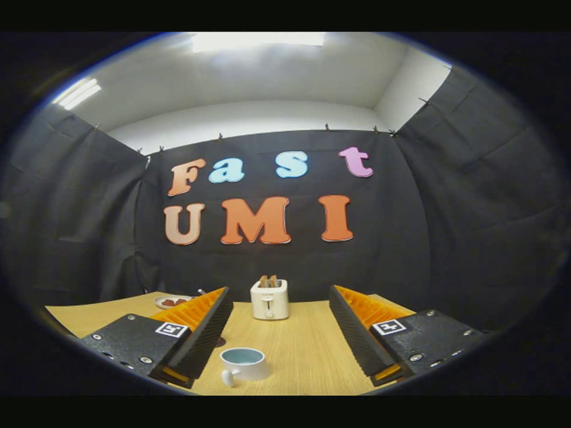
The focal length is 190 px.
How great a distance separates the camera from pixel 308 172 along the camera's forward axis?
1.00 meters

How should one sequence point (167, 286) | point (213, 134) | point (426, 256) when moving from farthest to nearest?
point (213, 134) → point (167, 286) → point (426, 256)

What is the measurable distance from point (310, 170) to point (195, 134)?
1.19 metres

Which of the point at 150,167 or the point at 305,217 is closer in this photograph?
the point at 305,217

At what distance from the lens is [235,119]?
1.51 meters

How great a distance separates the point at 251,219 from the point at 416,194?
2.934ft

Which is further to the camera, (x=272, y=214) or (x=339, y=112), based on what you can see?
(x=339, y=112)

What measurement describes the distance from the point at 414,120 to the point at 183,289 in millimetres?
1892

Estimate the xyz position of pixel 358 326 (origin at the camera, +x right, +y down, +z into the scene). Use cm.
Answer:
(3.7, 7.2, 6.9)

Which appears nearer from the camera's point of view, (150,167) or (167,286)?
(167,286)

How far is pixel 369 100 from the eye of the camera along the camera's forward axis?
1554 mm

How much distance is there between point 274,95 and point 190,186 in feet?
5.29

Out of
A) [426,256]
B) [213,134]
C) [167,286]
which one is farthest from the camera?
[213,134]

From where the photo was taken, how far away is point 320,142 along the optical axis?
1.10m

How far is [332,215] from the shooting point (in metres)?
0.89

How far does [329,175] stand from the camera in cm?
98.2

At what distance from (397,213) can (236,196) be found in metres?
0.84

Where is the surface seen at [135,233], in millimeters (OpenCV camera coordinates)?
(-967, 164, 960)

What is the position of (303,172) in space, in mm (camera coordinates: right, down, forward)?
(94, -288, 1011)

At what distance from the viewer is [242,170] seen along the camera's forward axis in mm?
1067

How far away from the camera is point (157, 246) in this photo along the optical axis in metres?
0.94

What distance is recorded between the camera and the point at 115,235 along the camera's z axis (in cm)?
80.9

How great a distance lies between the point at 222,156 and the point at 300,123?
0.79m
